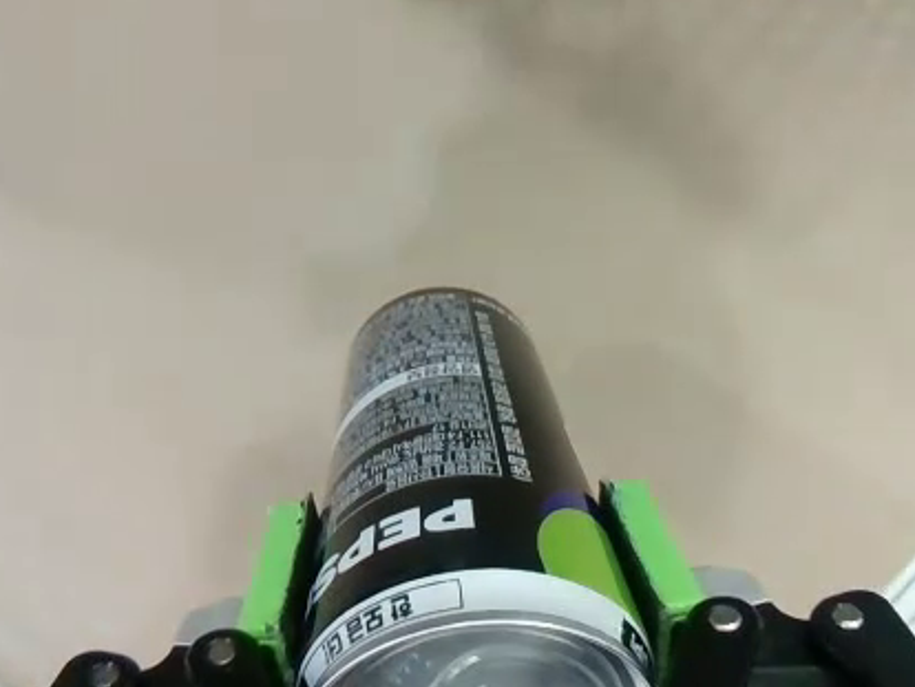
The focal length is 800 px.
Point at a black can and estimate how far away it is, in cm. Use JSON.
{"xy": [476, 663], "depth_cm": 9.9}
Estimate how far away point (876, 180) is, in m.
0.284
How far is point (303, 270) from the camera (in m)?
0.302
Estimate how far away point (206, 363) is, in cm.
31.2
